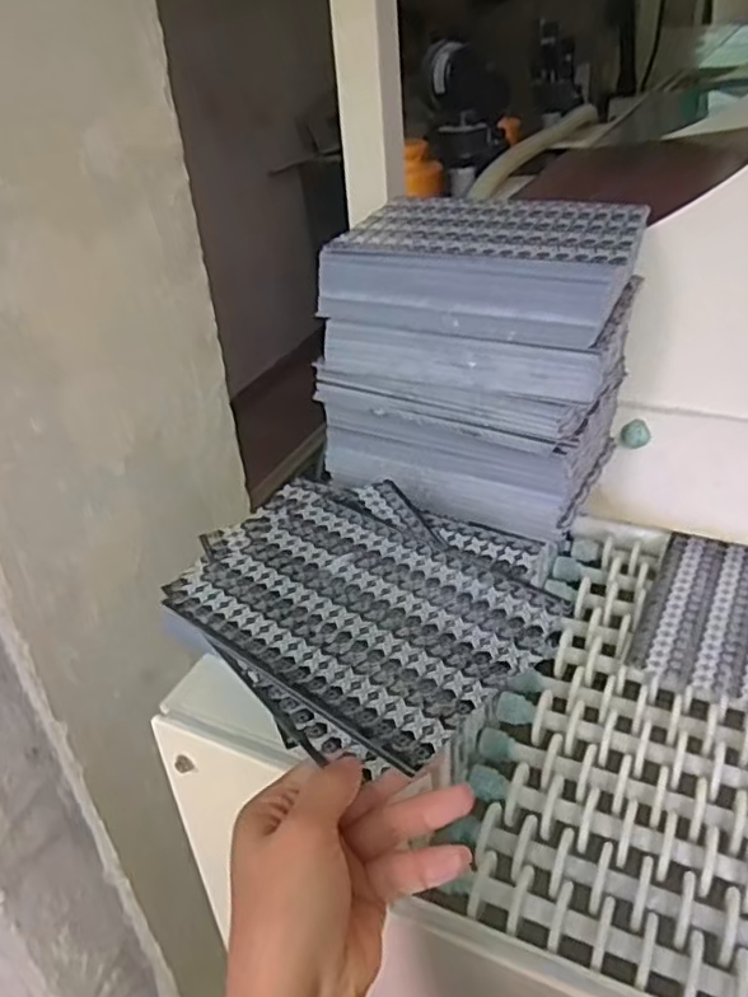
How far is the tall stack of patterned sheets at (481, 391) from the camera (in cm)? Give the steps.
Edges: (528, 201), (528, 538)
Physical span ≈ 25.9 cm
Apparent span = 538 − 201 = 337 px
Focal length ≈ 770 px
Distance = focal length × physical span ÷ apparent span = 770 × 25.9 ÷ 337 = 59.2 cm
